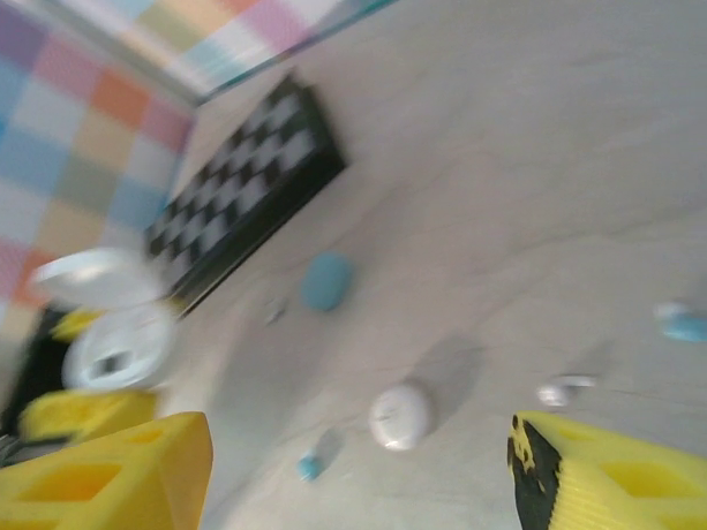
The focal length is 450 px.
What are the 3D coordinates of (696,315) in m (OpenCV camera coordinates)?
(0.202, 0.029, 0.265)

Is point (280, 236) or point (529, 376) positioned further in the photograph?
point (280, 236)

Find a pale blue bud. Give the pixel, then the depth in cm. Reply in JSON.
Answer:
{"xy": [685, 323], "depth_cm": 26.6}

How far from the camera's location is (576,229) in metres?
0.327

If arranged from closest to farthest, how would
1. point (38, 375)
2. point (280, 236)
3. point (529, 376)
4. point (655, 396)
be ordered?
1. point (38, 375)
2. point (655, 396)
3. point (529, 376)
4. point (280, 236)

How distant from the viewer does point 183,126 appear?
90.8 centimetres

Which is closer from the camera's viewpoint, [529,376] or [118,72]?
[529,376]

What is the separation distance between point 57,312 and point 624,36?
0.441 m

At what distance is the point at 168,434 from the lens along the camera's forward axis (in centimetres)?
7.8

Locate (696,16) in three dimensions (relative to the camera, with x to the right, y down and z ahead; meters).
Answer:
(0.244, -0.177, 0.322)

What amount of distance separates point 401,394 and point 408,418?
2.0 centimetres

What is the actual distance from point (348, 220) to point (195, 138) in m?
0.488

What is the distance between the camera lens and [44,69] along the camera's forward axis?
72.6 centimetres

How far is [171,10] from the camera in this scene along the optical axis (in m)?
0.705

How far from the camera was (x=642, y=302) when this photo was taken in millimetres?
285

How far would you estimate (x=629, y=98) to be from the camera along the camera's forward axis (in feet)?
1.093

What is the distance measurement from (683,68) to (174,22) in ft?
2.329

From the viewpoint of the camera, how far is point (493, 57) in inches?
16.97
